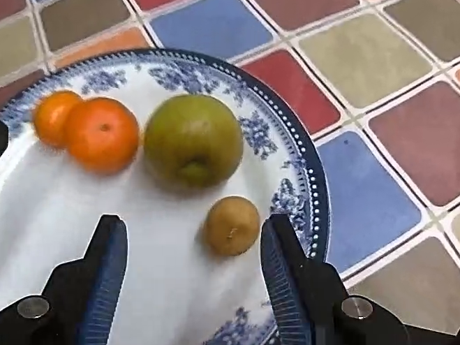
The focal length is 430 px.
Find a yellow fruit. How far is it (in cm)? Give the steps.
Position in the image: (231, 227)
Endpoints: (232, 196), (232, 255)
Size in pixels = 255 − 196 = 59 px
Physical size ≈ 2.7 cm
Depth = focal length × physical size ÷ size in pixels = 430 × 2.7 ÷ 59 = 19.7 cm
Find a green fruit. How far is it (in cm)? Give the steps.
Position in the image: (193, 138)
Endpoints: (143, 142), (243, 142)
Size in pixels = 243 − 143 = 100 px
Physical size ≈ 4.8 cm
Depth = focal length × physical size ÷ size in pixels = 430 × 4.8 ÷ 100 = 20.6 cm
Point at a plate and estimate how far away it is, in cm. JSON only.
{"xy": [193, 331], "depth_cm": 17.7}
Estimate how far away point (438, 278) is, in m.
0.17
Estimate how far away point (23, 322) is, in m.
0.07
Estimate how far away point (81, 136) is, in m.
0.22
